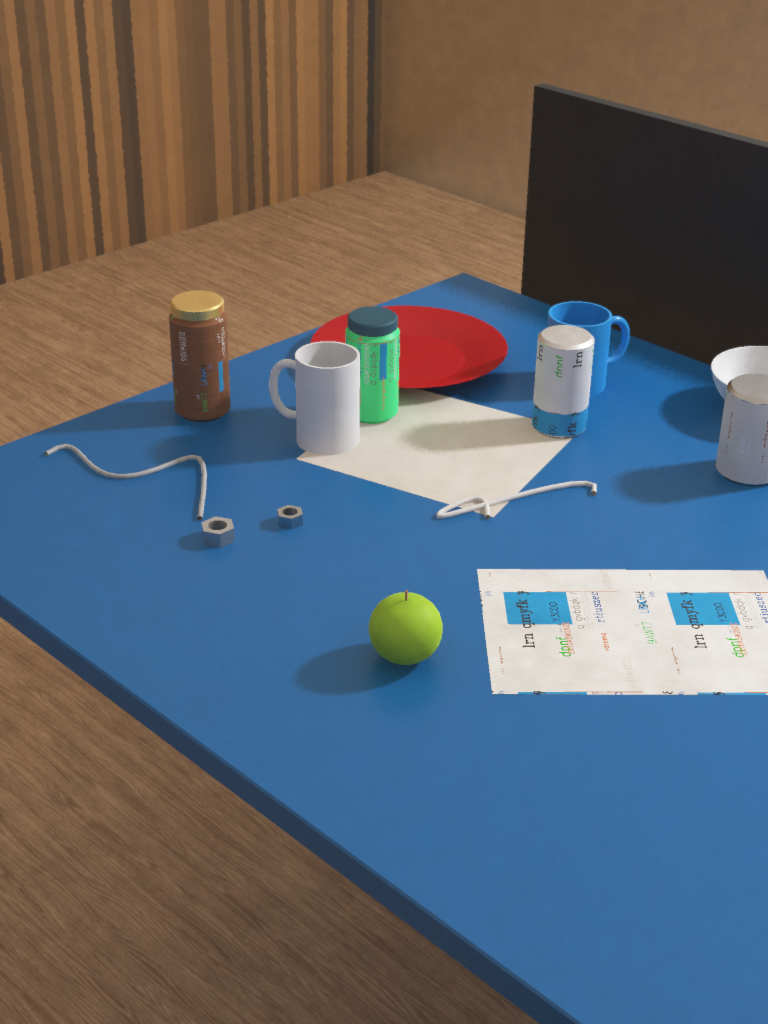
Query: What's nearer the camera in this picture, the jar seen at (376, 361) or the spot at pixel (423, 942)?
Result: The jar seen at (376, 361)
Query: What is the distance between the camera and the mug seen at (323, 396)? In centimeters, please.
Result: About 174 centimeters
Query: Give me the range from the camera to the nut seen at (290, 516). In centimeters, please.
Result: About 163 centimeters
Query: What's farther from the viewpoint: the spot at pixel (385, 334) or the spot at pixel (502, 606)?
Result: The spot at pixel (385, 334)
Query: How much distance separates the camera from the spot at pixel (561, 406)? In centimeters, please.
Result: About 179 centimeters
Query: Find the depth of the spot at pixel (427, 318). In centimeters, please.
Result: About 208 centimeters
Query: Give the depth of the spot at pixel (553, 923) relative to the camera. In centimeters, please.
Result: About 115 centimeters
